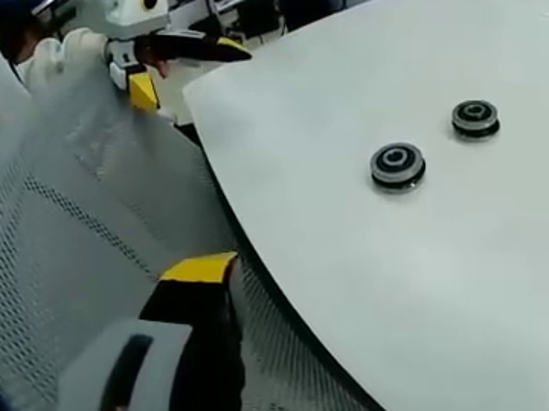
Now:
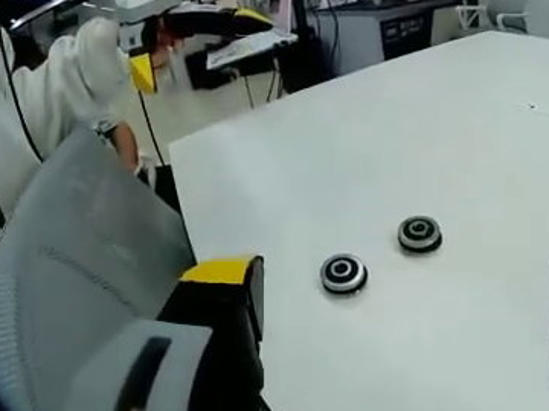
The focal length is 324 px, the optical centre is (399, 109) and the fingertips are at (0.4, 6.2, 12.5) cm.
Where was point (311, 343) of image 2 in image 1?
[368, 247]
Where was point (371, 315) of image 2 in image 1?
[428, 212]
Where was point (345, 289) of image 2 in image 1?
[400, 181]
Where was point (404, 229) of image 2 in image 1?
[459, 112]
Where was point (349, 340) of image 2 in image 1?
[404, 242]
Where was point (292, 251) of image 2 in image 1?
[332, 153]
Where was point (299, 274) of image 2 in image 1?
[346, 171]
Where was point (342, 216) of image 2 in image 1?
[383, 117]
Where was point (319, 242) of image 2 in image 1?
[363, 141]
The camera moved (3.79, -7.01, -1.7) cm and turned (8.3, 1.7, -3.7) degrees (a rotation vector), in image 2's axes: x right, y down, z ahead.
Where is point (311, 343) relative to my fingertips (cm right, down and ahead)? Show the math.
In image 1: (368, 247)
Lens distortion: too large to triangulate
Depth by eye ≈ 20.8 cm
Right of the camera ≈ -7.2 cm
Down from the camera ≈ 19.3 cm
From the fingertips = (right, down, depth) - fingertips = (-7.2, 19.3, 20.8) - (0.4, 6.2, 12.5) = (-7.6, 13.1, 8.3) cm
Would closing now pinch that exact spot? no
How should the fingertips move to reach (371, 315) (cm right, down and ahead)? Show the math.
In image 1: (428, 212)
Lens distortion: too large to triangulate
Depth by eye ≈ 23.5 cm
Right of the camera ≈ -2.4 cm
Down from the camera ≈ 17.6 cm
From the fingertips = (right, down, depth) - fingertips = (-2.4, 17.6, 23.5) - (0.4, 6.2, 12.5) = (-2.8, 11.4, 11.0) cm
Would closing now pinch that exact spot? no
